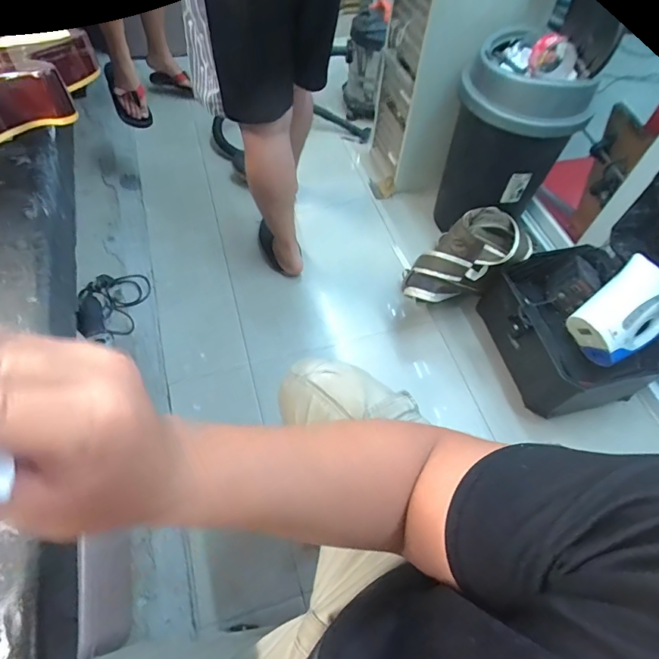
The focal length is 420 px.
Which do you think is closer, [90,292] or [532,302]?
[532,302]

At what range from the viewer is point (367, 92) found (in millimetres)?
1945

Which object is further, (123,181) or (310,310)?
(123,181)

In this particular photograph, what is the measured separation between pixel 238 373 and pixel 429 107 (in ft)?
3.469

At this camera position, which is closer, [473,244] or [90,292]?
[473,244]

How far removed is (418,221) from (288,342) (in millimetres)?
813

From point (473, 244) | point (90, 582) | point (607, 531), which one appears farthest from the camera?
point (473, 244)

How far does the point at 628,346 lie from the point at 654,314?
0.101 meters

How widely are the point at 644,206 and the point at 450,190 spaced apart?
0.580m

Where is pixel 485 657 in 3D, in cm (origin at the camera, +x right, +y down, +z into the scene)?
(7.9, 16.6, 21.5)

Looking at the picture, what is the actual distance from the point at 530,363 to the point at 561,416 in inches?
7.84

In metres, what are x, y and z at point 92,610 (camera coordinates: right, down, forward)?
(-0.341, 0.406, 0.612)

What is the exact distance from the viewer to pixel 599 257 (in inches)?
50.55

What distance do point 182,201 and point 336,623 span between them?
1580mm

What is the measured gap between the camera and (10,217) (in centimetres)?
51.9

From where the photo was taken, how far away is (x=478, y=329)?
4.443ft

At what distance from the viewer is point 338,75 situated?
6.599 ft

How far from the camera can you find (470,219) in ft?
3.660

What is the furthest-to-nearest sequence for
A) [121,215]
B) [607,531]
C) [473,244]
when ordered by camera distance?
[121,215] → [473,244] → [607,531]

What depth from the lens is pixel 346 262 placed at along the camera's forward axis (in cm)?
155.6

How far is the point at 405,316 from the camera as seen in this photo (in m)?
1.418

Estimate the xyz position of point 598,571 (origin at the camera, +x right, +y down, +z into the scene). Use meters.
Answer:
(0.122, 0.110, 0.192)

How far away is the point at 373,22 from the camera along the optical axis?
6.112 feet
